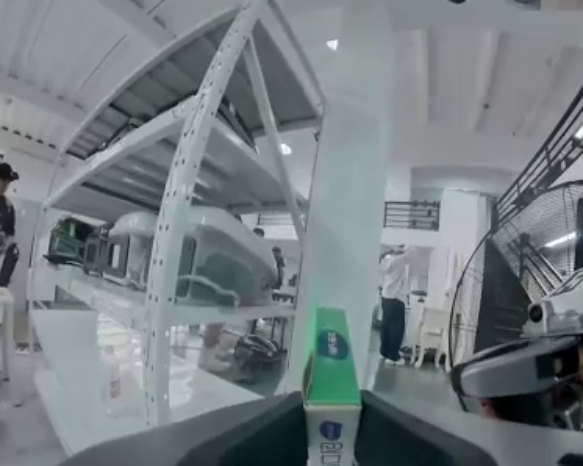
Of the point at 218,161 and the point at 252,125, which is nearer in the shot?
the point at 218,161

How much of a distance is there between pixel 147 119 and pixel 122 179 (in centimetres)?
29.9

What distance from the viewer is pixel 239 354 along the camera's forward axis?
6.030 ft

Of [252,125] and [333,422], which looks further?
[252,125]

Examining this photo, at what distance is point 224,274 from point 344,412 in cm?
51.6

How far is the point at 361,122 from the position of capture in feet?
2.575

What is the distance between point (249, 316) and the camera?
59.9cm

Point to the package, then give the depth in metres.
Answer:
[332,402], 0.079 metres

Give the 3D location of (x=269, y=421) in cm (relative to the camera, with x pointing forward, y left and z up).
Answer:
(6.7, 1.0, -6.5)

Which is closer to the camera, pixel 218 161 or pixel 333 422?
pixel 333 422

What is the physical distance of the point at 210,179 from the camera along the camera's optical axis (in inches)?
34.48

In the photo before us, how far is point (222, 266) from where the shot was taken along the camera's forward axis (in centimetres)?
56.3

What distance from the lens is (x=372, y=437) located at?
71mm

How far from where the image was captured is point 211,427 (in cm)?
6.2

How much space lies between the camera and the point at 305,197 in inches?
32.34

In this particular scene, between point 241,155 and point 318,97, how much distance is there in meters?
0.500

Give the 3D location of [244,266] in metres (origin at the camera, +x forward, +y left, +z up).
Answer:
(0.610, 0.123, -0.085)

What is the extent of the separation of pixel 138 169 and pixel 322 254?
0.751 m
